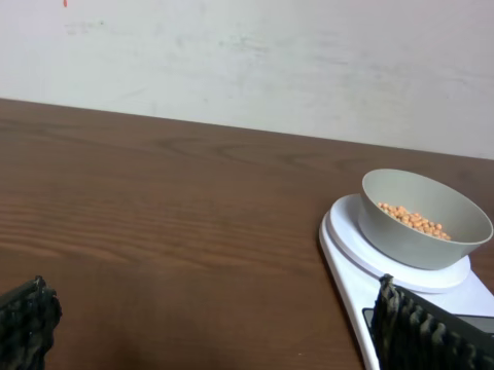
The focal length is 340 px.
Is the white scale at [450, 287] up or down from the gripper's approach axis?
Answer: Down.
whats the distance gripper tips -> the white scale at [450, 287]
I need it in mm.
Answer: 302 mm.
